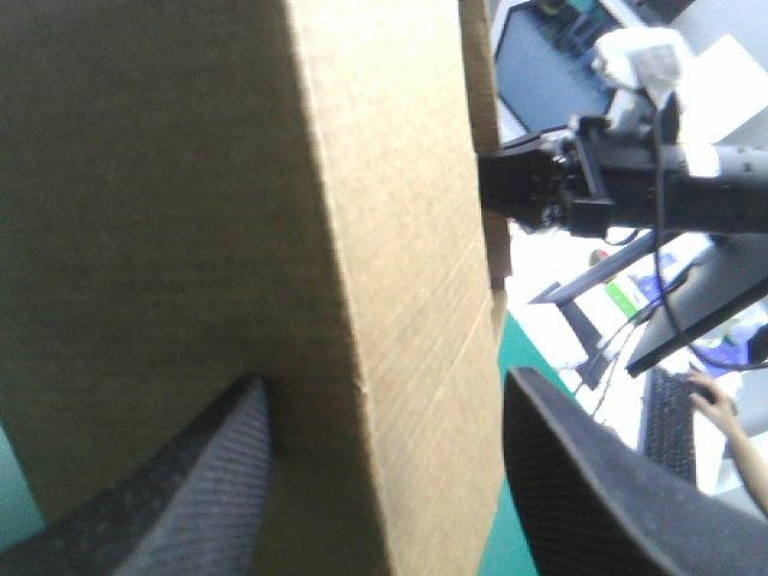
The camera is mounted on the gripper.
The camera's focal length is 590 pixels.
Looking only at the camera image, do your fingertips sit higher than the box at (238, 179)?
No.
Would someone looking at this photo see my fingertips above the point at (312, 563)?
Yes.
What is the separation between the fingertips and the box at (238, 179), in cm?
5.5 centimetres.
